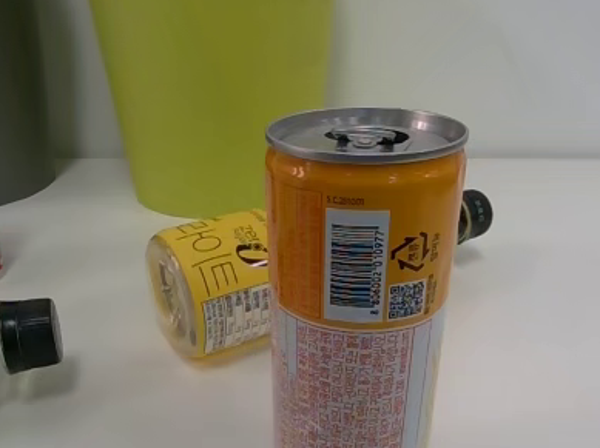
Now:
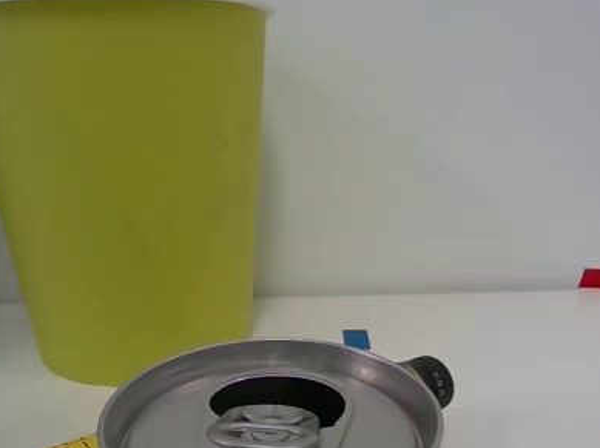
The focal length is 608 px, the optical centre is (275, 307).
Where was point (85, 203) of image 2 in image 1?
[183, 52]
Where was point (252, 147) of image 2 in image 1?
[327, 5]
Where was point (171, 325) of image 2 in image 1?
[251, 166]
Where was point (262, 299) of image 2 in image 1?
hidden
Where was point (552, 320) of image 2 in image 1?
[594, 183]
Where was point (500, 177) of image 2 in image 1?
[559, 45]
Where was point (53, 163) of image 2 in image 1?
[157, 15]
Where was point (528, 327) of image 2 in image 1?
[569, 187]
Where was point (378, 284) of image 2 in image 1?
hidden
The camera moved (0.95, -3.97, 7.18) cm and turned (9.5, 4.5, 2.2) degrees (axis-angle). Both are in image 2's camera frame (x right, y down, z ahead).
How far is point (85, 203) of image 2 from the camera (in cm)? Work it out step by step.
Match in image 1: (183, 52)
Lens distortion: small
With the camera's turn undone = (183, 52) rotated by (-9.5, -4.5, -2.2) degrees = (132, 165)
Shift in x = 132 - 85 = 47 px
Pixels from centre = 132 - 275 = -143 px
Depth = (focal length * move right - pixels from centre * move ahead) / shift = (608 * 0.95 - (-143) * 7.18) / 47 = (577.6 - (-1026.74)) / 47 = 1604.34 / 47 = 34.1 cm
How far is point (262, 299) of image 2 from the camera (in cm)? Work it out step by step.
Match in image 1: hidden, so can't triangulate
Depth ~ 54.9 cm
